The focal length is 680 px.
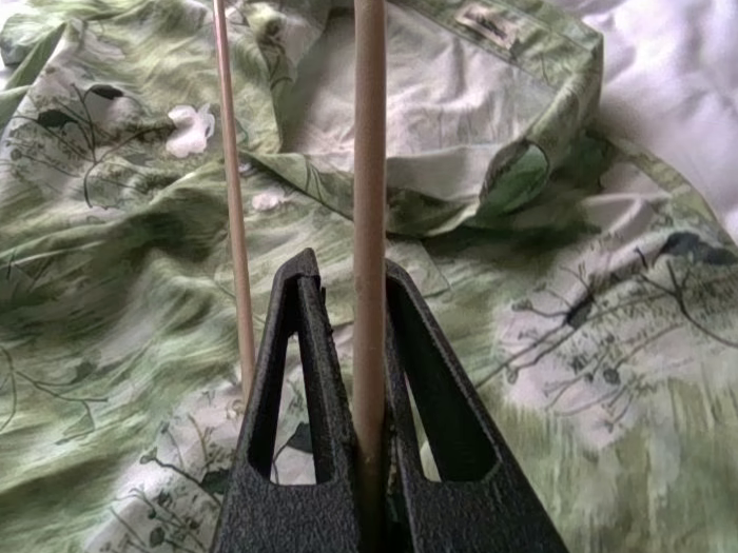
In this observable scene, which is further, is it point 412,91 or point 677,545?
point 412,91

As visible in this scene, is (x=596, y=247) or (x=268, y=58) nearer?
(x=596, y=247)

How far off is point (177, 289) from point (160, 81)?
21.4cm

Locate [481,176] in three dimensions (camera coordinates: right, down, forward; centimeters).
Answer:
(6.5, -5.9, 41.7)

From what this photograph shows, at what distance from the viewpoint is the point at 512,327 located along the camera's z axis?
36.2 centimetres

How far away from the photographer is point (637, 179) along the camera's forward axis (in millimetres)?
407

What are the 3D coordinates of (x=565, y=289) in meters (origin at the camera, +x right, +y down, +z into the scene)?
(0.100, 0.007, 0.364)

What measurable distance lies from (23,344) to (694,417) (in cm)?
34.6

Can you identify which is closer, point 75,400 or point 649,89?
point 75,400

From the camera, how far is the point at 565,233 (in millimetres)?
386

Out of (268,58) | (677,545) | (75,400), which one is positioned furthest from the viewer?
(268,58)

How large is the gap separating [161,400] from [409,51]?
1.028 ft

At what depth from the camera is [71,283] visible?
37.8 cm

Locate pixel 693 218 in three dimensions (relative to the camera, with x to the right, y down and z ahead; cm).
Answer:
(16.1, -2.9, 36.2)

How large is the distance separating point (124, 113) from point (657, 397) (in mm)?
383

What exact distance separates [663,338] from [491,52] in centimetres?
25.0

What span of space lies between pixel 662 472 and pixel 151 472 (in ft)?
0.768

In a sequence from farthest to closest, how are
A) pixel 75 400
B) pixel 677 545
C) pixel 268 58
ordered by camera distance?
1. pixel 268 58
2. pixel 75 400
3. pixel 677 545

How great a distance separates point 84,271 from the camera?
0.379 metres

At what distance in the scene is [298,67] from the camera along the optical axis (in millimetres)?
503

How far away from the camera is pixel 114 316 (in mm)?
385

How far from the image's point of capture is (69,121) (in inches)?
17.83

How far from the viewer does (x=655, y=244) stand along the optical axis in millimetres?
355
